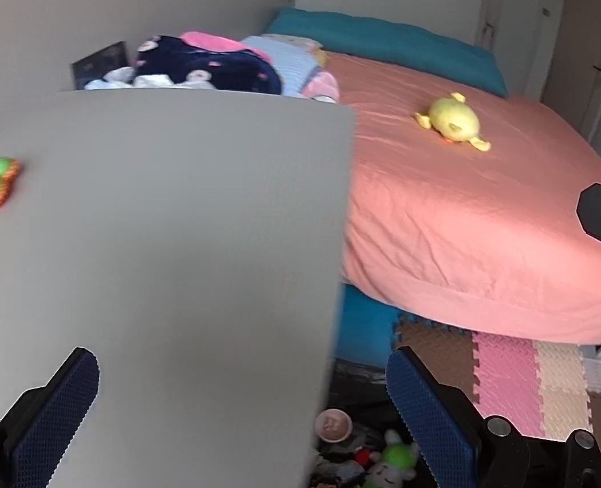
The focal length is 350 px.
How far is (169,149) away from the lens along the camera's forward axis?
12.88 inches

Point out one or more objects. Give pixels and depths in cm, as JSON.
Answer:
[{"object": "grey desk", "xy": [157, 239], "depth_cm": 23.5}, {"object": "pink sheet", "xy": [471, 216], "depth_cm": 83.8}, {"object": "black bin", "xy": [367, 475], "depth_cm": 68.6}]

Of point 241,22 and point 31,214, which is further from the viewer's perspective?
point 241,22

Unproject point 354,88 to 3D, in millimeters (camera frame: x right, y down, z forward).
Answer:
(231, -614, 1301)

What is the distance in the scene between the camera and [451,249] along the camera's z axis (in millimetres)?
885

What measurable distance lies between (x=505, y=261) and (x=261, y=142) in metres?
0.823

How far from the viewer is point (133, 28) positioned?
62.6 centimetres

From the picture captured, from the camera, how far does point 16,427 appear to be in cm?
5.2

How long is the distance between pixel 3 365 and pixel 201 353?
0.415ft

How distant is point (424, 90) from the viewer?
4.747ft

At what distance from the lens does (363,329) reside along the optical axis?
3.567 feet

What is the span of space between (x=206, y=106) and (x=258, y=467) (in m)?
0.399

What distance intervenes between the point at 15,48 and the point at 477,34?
3.209 meters

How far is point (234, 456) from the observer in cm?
14.1

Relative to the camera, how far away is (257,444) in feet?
0.482

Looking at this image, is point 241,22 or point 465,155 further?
point 241,22

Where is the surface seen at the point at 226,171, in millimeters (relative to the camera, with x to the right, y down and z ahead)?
(-64, -65, 304)

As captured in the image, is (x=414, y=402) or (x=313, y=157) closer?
(x=414, y=402)
